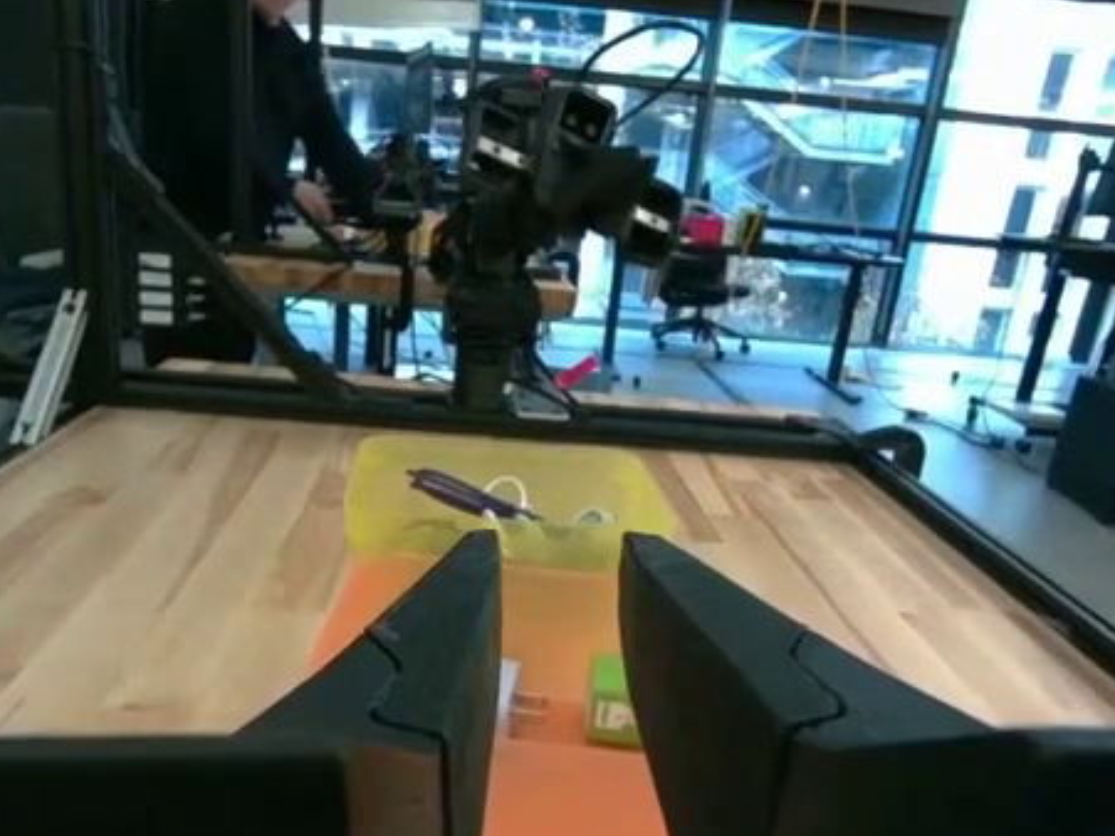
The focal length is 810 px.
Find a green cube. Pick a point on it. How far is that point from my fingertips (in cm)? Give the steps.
Where the fingertips would meet: pixel (574, 578), depth ≈ 10.9 cm
Green cube: pixel (609, 711), depth ≈ 36.6 cm
Ahead = object depth − fingertip depth = 36.6 − 10.9 = 25.7 cm
Right of the fingertips ≈ 4.1 cm
Down from the fingertips ≈ 10.4 cm
Distance = √(ahead² + right² + down²) = √(25.7² + 4.1² + 10.4²) = 28.0 cm
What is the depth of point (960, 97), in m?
4.304
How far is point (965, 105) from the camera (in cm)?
431.6
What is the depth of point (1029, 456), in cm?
377.2
